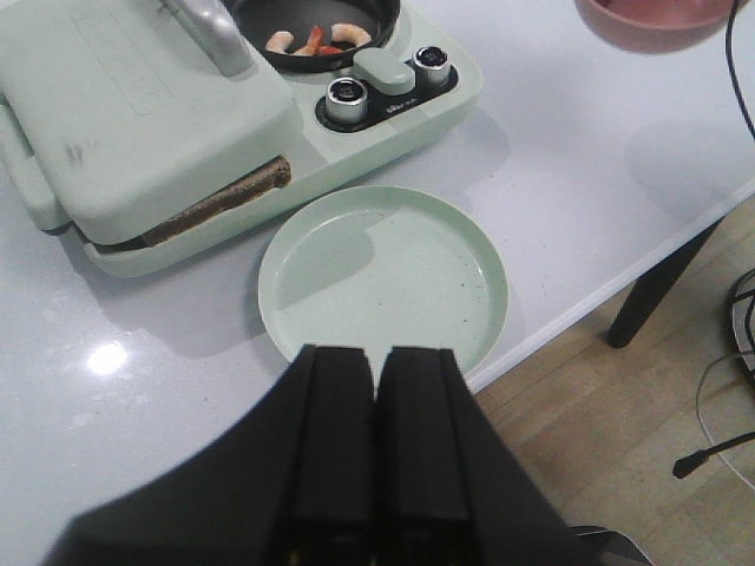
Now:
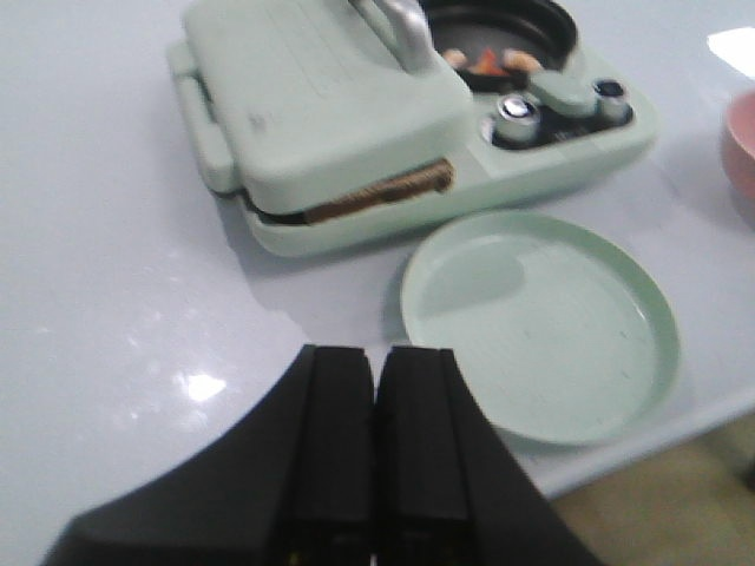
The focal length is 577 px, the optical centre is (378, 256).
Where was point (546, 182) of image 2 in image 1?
[383, 154]
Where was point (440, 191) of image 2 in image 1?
[280, 187]
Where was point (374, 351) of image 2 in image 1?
[241, 347]
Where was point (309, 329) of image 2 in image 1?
[171, 342]
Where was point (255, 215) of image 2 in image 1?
[91, 246]
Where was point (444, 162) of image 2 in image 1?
[279, 159]
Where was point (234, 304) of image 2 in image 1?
[92, 332]
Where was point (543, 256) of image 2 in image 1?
[390, 225]
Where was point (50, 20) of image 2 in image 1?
out of view
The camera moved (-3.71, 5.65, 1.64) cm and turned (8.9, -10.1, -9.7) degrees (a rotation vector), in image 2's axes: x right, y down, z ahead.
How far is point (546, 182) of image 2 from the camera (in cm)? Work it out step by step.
Match in image 1: (383, 154)
Lens distortion: small
With the camera's turn undone = (383, 154) rotated by (-8.9, 10.1, 9.7) degrees = (495, 254)
Disparity in y = 254 - 182 = 72 px
Pixels from centre = 254 - 256 = -2 px
Depth = (focal length · move down - pixels from centre · move ahead) / disparity = (577 · 5.65 - (-2) · 1.64) / 72 = (3260.05 - (-3.28)) / 72 = 3263.33 / 72 = 45.3 cm
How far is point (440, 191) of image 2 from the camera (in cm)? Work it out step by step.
Match in image 1: (280, 187)
Lens distortion: small
With the camera's turn undone = (280, 187) rotated by (-8.9, 10.1, 9.7) degrees = (388, 270)
Disparity in y = 270 - 191 = 79 px
Pixels from centre = 270 - 256 = 14 px
Depth = (focal length · move down - pixels from centre · move ahead) / disparity = (577 · 5.65 - 14 · 1.64) / 79 = (3260.05 - 22.96) / 79 = 3237.09 / 79 = 41.0 cm
